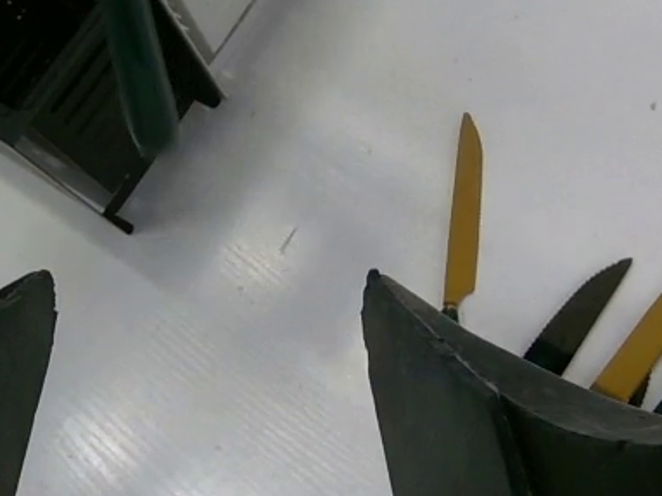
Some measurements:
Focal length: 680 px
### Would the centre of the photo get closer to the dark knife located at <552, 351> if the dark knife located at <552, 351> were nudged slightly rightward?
no

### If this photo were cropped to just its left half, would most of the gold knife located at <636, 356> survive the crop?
no

